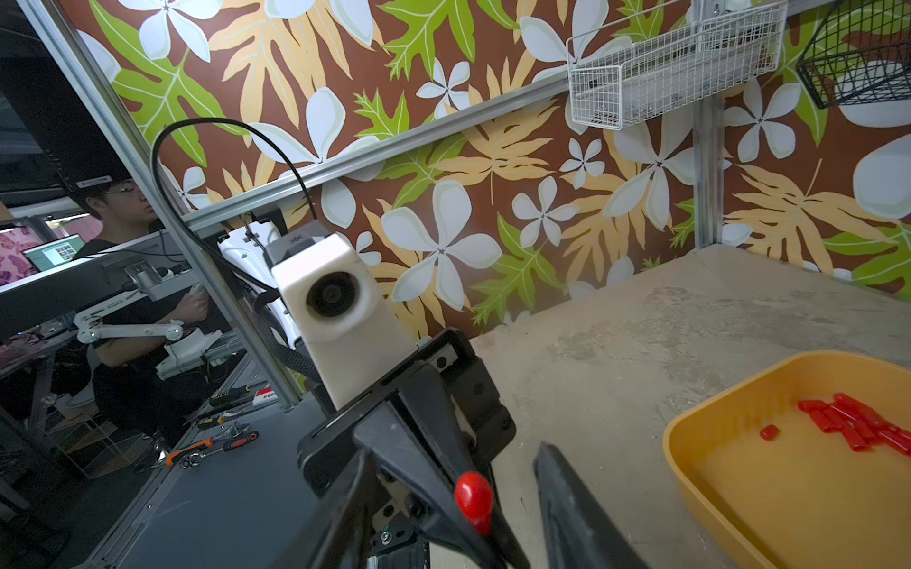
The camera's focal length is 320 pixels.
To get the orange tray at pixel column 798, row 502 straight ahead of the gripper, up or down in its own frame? down
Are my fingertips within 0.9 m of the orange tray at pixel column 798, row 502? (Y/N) Y
